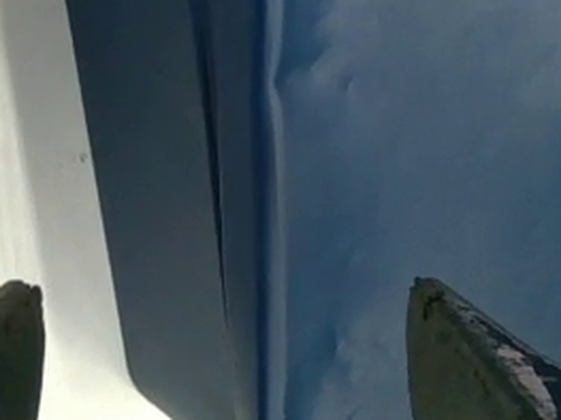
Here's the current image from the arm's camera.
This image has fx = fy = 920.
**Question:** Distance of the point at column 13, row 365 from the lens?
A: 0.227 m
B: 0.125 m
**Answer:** B

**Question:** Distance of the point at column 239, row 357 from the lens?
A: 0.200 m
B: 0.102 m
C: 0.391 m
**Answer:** A

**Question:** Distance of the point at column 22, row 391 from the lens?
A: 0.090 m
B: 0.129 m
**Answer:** B

